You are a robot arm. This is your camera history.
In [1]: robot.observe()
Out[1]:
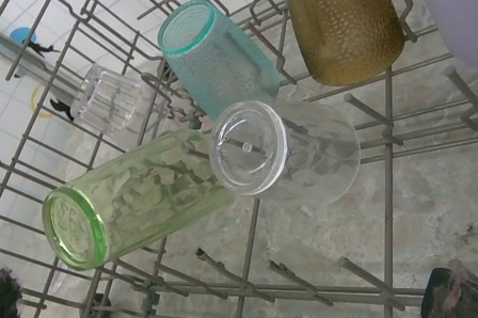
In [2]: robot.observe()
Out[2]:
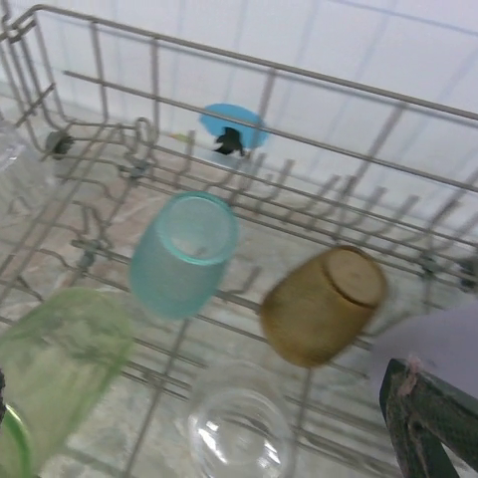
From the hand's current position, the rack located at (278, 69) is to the right.
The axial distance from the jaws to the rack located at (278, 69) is 13.8 inches.
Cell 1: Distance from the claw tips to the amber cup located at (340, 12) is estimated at 9.3 inches.
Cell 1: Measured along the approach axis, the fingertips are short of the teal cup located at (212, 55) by 10.1 inches.
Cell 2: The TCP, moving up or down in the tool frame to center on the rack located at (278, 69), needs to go 2.2 inches up.
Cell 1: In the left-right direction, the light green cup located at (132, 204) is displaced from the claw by 2.3 inches left.
